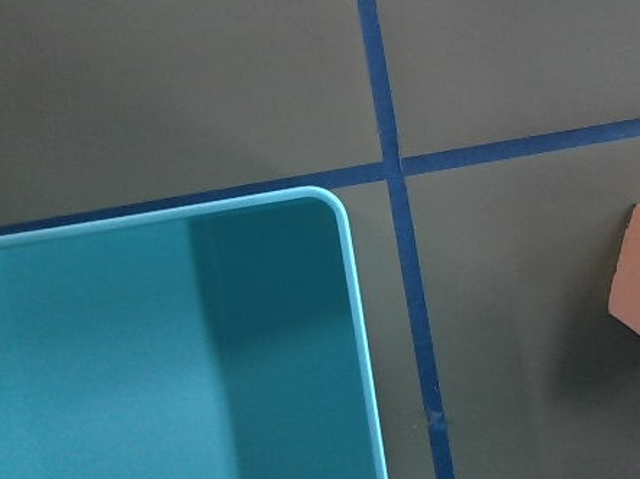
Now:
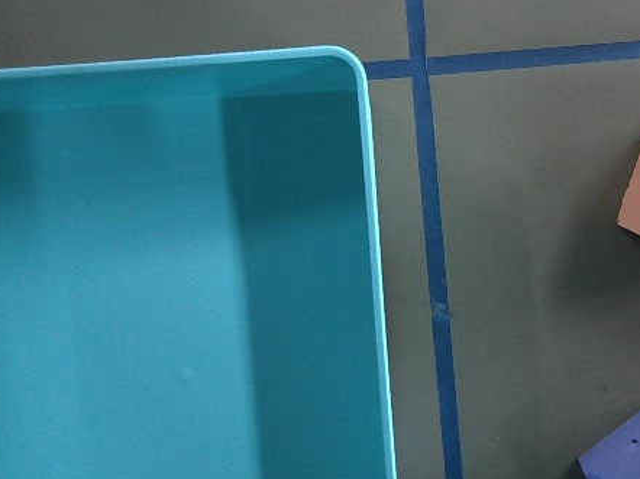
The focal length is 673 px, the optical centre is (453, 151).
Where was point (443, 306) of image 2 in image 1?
[439, 414]
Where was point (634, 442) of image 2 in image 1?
out of view
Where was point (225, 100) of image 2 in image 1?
[193, 225]
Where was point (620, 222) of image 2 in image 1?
[611, 310]
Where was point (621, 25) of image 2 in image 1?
[594, 109]
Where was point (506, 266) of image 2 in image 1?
[499, 366]
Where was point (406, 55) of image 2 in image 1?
[379, 158]
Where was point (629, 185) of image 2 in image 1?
[616, 270]
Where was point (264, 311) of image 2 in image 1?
[251, 440]
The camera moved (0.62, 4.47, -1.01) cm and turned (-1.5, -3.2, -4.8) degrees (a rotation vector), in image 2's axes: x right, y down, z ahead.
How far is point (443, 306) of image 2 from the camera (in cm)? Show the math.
Match in image 1: (439, 414)
Lens distortion: small
Without the rotation = (439, 414) rotated by (1.5, 3.2, 4.8) degrees = (456, 393)
Disparity in y = 393 - 306 = 87 px
Pixels from centre = 393 - 151 = 242 px
Depth = (focal length × move down - pixels from centre × move ahead) / disparity = (673 × 4.47 - 242 × (-1.01)) / 87 = (3008.31 - (-244.42)) / 87 = 3252.73 / 87 = 37.4 cm
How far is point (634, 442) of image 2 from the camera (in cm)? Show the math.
Match in image 1: out of view, so can't triangulate
Depth ≈ 36.0 cm
